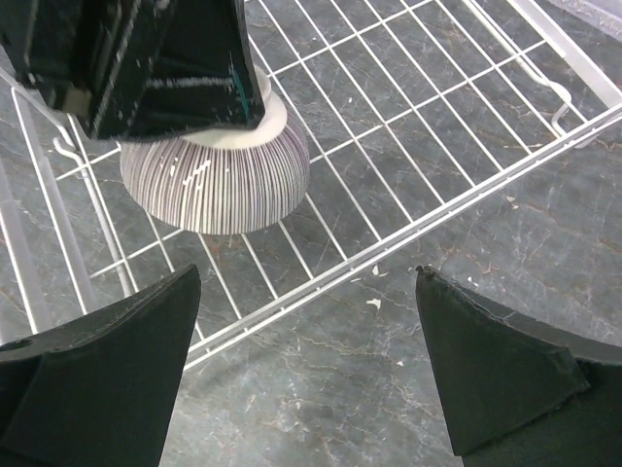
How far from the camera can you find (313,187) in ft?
1.043

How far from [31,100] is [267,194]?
9.88 inches

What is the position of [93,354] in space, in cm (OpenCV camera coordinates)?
(-4.4, 2.4, 7.6)

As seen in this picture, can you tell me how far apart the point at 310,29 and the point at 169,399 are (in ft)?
1.186

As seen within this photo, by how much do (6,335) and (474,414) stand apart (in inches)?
13.08

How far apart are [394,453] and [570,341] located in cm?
21.6

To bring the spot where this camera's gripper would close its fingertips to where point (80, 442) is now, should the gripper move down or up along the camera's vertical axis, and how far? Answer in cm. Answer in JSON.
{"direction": "down", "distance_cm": 2.4}

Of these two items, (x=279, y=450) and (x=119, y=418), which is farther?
(x=279, y=450)

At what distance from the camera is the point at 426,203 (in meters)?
0.311

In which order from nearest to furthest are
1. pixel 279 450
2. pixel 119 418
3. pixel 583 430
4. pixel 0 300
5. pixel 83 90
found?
pixel 583 430
pixel 119 418
pixel 83 90
pixel 279 450
pixel 0 300

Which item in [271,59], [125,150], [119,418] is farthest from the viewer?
[271,59]

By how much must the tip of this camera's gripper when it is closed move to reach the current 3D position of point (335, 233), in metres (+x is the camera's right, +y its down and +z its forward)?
(0.022, -0.017, 0.155)

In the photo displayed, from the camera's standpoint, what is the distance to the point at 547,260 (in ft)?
0.965

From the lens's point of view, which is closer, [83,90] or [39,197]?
[83,90]

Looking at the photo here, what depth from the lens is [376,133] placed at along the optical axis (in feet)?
1.092

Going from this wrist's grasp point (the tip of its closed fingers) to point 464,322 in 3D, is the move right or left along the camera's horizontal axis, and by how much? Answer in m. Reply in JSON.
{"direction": "right", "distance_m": 0.043}

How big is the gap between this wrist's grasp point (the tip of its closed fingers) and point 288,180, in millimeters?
73

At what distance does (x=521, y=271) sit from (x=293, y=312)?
17.9cm

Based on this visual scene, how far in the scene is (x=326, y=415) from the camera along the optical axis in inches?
10.32

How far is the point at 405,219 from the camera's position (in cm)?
30.7

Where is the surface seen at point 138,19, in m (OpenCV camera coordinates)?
(-0.045, -0.056, 0.098)

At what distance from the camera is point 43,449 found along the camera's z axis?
67 mm

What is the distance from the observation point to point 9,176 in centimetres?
32.7

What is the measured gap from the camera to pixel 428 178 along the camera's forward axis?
1.043 ft

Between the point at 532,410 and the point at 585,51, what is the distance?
415mm

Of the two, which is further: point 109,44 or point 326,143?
point 326,143

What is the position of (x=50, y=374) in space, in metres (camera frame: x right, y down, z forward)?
(-0.044, 0.024, 0.063)
